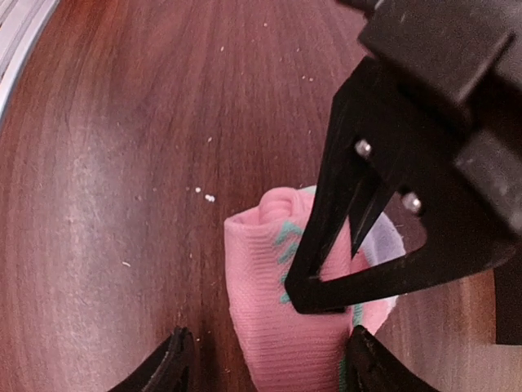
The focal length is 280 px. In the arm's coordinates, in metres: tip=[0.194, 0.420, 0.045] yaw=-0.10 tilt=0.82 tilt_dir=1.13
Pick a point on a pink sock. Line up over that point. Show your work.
Pink sock: at (292, 350)
Spot straight below the gripper: (265, 340)
Gap right in the image ≈ 0.009 m
Gap up in the image ≈ -0.004 m
Image right, in the arm's axes = (cos(yaw), sin(yaw)) = (cos(-0.10), sin(-0.10)) = (0.995, -0.100)
Image up, in the arm's axes = (-sin(yaw), cos(yaw)) = (0.100, 0.995)
Move = gap right × image right + gap up × image up = 0.009 × (0.995, -0.100) + (-0.004) × (0.100, 0.995) = (0.009, -0.005) m
Goal = tip + move = (0.194, 0.420) + (0.009, -0.005) = (0.203, 0.415) m
Distance to move = √(0.009² + (-0.005)²) = 0.010 m
Lined up to begin with (within 0.02 m)? 0.010 < 0.02, so yes
